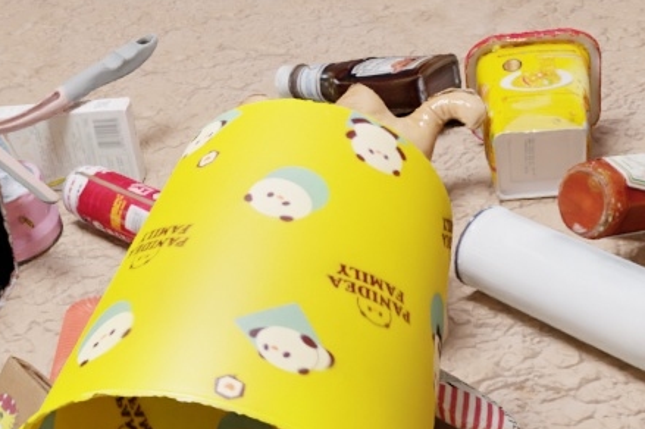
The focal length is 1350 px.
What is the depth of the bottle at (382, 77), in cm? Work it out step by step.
Edges: (276, 90), (462, 83)
Physical span ≈ 18.1 cm
Span in pixels = √((462 - 276)² + (90 - 83)²) = 186 px
Distance = focal length × physical span / span in pixels = 1350 × 18.1 / 186 = 131.4 cm
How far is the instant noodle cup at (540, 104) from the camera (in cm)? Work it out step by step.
Edges: (531, 30), (531, 198)
Physical span ≈ 14.4 cm
Span in pixels = 198 - 30 = 168 px
Distance = focal length × physical span / span in pixels = 1350 × 14.4 / 168 = 115.7 cm
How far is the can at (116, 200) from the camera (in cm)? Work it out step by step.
Edges: (65, 178), (146, 220)
Physical span ≈ 8.0 cm
Span in pixels = √((146 - 65)² + (220 - 178)²) = 91 px
Distance = focal length × physical span / span in pixels = 1350 × 8.0 / 91 = 118.7 cm
